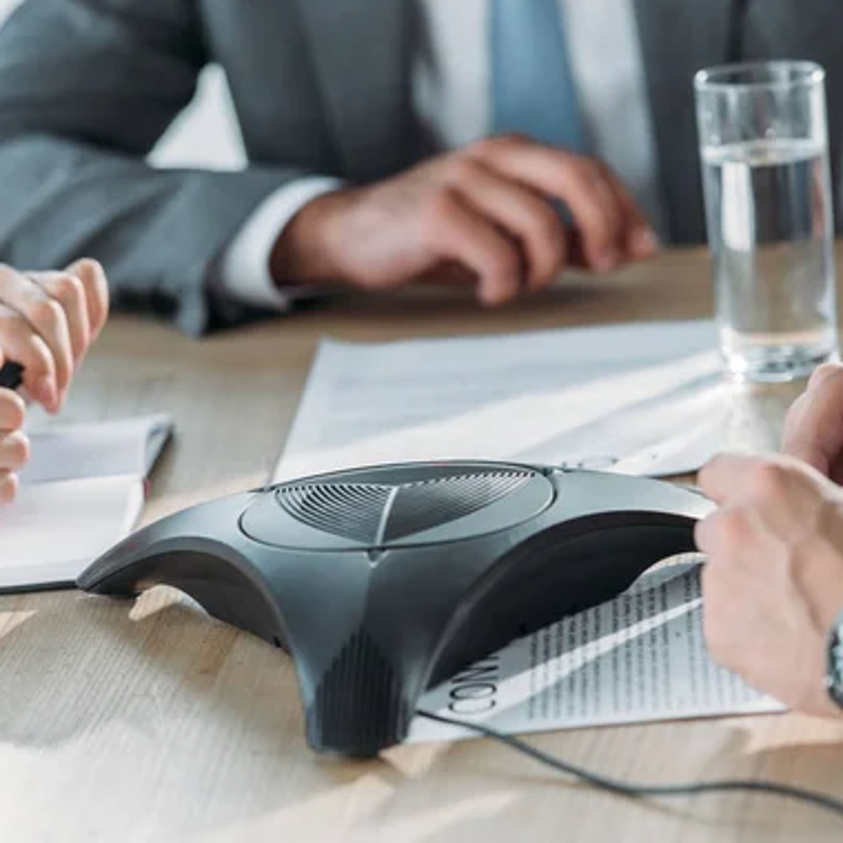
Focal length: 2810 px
For a 0.5 ft opening, is the glass of water at pixel x=768, y=216 narrow enough? Yes or no?
Yes.

Which of these is closer to the viewer: the document at pixel x=673, y=651 or the glass of water at pixel x=768, y=216?
The document.

